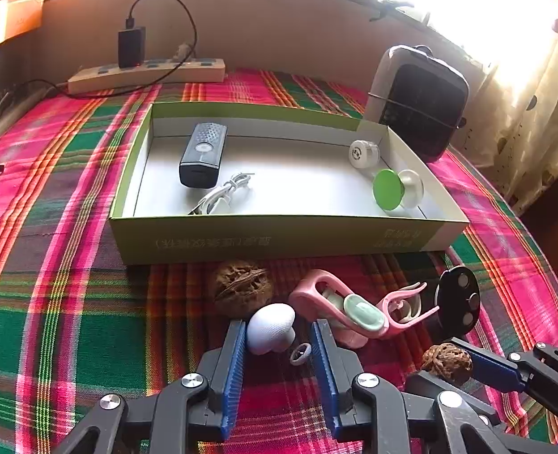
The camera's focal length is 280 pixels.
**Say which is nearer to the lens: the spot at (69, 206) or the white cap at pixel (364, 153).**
the spot at (69, 206)

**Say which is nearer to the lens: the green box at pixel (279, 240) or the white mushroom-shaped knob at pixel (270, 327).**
the white mushroom-shaped knob

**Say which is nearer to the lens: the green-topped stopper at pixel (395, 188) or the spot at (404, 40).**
the green-topped stopper at pixel (395, 188)

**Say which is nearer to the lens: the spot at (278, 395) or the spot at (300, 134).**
the spot at (278, 395)

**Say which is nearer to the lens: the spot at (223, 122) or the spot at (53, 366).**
the spot at (53, 366)

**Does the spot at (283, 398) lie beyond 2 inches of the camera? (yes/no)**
yes

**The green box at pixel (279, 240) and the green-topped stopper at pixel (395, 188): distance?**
4.5 inches

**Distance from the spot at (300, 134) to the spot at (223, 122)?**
3.0 inches

